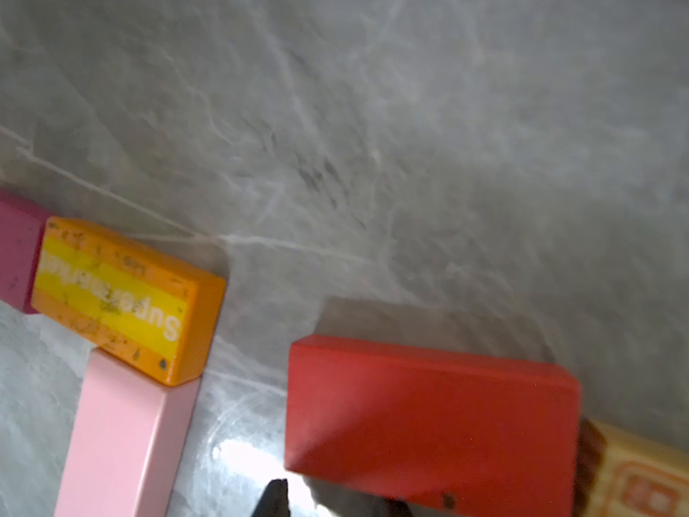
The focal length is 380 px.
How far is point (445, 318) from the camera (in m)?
0.093
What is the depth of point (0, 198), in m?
0.125
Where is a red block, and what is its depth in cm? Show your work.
Position in the image: (449, 431)
Edges: (286, 418), (576, 454)
Size in the image = sqrt((576 - 286)**2 + (454 - 418)**2) = 292 px
Physical size ~ 6.0 cm
Depth = focal length * physical size / size in the image = 380 * 6.0 / 292 = 7.8 cm
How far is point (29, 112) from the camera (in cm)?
13.7
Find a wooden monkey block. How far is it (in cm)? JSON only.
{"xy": [129, 297], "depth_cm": 10.6}
